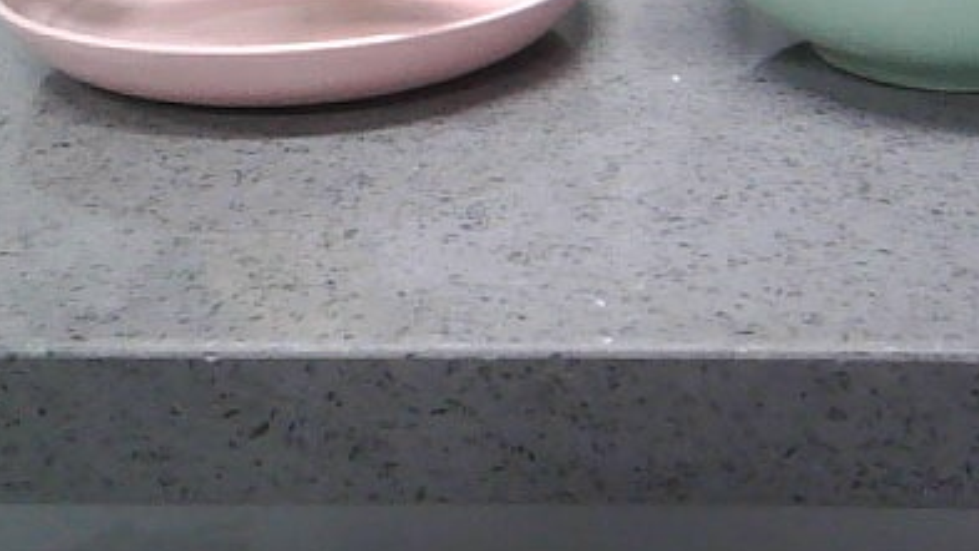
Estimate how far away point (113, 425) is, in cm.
25.8
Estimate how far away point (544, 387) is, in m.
0.253
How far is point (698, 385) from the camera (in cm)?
25.3
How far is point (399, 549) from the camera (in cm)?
29.4
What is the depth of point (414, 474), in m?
0.262
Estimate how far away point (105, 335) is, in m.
0.255
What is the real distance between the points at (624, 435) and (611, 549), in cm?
5.1
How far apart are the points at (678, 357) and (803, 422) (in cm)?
3.0
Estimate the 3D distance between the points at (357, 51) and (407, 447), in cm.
12.3
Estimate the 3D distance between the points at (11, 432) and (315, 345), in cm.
6.9
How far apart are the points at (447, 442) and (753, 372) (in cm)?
6.6
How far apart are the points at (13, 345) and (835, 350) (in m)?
0.169
